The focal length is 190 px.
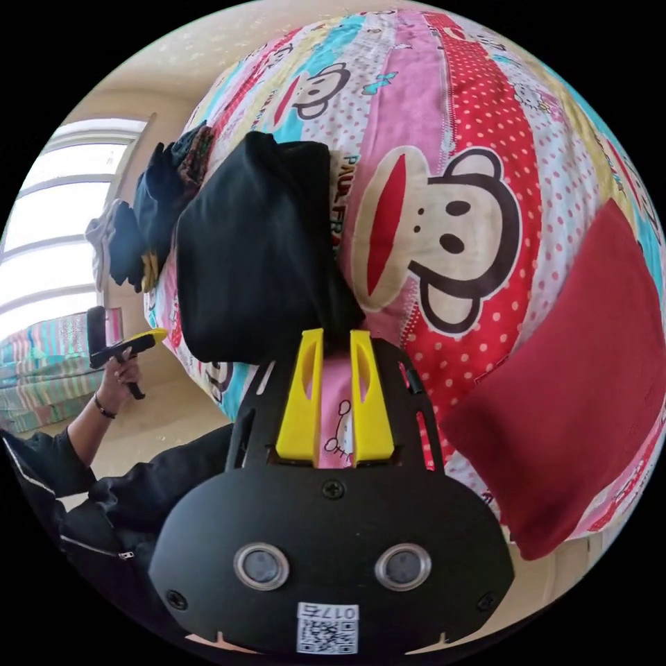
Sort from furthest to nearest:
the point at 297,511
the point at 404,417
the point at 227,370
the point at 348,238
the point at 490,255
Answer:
the point at 227,370 > the point at 348,238 > the point at 490,255 > the point at 404,417 > the point at 297,511

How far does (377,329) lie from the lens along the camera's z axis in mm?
184

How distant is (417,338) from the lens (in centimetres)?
16.4

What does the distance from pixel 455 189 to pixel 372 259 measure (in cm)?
10.7

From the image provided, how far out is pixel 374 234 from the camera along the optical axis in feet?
0.568

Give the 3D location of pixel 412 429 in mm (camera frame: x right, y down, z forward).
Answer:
(29, 33, 65)

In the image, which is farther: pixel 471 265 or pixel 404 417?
pixel 471 265

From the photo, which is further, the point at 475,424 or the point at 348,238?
the point at 348,238

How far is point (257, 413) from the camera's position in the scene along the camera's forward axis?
0.233ft

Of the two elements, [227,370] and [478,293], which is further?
[227,370]

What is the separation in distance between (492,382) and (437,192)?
17.2 centimetres

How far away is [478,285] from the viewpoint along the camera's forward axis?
13.0cm

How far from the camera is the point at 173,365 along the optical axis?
1.226 metres

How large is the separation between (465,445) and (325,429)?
14.5cm

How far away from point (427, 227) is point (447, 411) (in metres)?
0.165

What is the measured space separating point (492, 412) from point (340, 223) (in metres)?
0.234

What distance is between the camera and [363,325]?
0.191 m

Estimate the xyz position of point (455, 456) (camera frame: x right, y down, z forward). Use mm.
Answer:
(118, 112, 148)

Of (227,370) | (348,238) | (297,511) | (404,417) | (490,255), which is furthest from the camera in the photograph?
(227,370)

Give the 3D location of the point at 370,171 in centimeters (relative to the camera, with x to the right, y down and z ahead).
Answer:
(3.8, -18.2, 16.0)

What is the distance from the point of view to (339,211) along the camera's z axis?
189mm

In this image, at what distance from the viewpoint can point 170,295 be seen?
46.4cm

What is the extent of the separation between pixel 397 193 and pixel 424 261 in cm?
7.6
